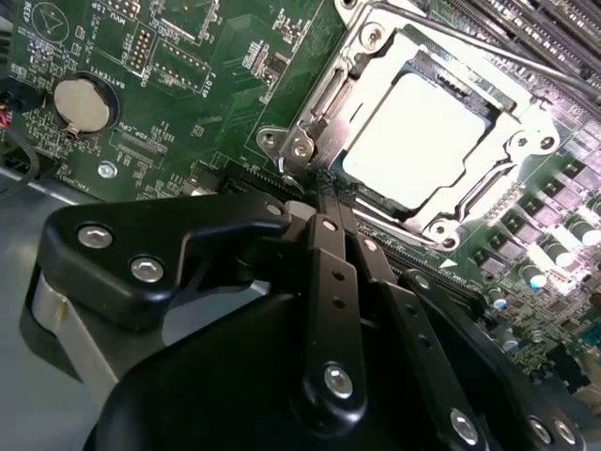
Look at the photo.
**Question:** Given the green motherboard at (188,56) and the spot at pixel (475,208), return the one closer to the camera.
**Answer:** The green motherboard at (188,56).

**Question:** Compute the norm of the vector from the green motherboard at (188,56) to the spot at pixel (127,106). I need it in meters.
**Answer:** It comes to 0.032 metres.

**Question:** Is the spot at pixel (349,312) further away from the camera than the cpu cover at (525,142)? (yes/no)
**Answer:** no

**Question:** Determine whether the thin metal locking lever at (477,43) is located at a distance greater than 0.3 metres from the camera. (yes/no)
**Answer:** no

